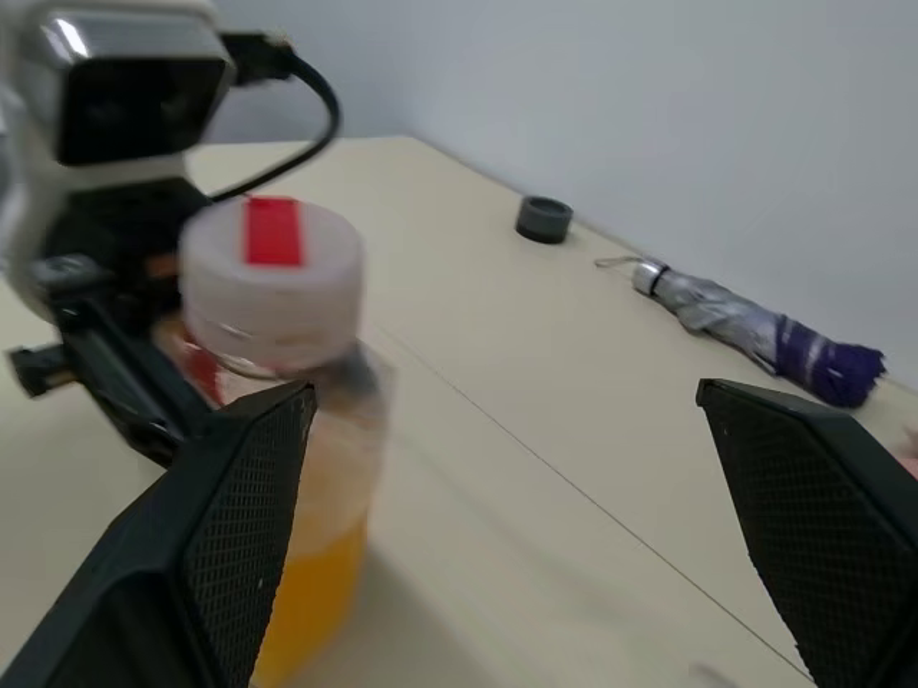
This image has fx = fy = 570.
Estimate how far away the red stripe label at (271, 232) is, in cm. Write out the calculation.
Physical span ≈ 1.3 cm
Edges: (244, 232), (303, 232)
Apparent span = 303 - 244 = 59 px
Depth = focal length * physical span / apparent span = 570 * 1.3 / 59 = 12.6 cm
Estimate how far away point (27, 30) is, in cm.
13.0
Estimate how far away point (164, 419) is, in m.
0.13
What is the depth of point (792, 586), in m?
0.07
